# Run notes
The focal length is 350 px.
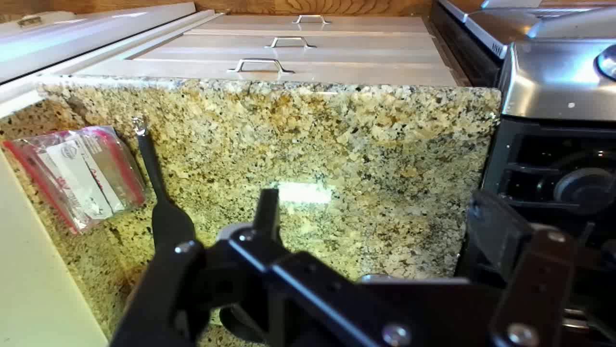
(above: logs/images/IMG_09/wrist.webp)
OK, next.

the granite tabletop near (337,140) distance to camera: 57.0 cm.
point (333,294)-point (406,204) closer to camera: Point (333,294).
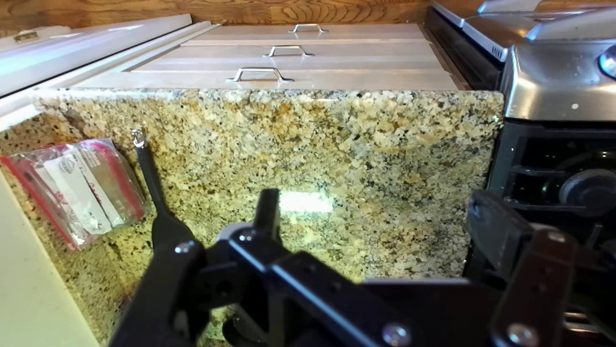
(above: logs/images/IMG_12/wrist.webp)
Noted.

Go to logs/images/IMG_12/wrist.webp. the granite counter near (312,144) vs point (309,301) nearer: Point (309,301).
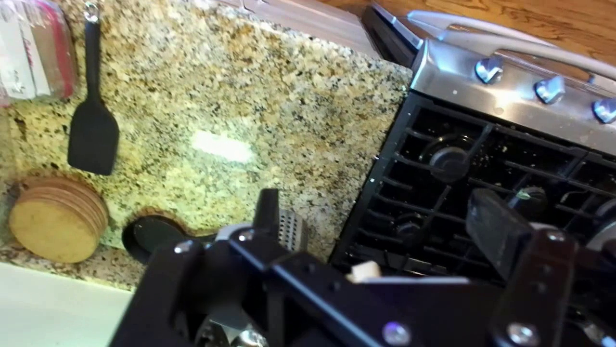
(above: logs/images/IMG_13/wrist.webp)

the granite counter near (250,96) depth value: 68.4 cm.
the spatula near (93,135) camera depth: 72.8 cm.
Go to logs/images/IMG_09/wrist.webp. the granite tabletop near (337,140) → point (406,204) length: 16.8 cm.
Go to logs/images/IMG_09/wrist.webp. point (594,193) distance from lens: 53.9 cm.
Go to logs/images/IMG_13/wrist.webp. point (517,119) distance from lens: 66.7 cm.
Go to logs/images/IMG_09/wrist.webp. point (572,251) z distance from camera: 11.1 cm.
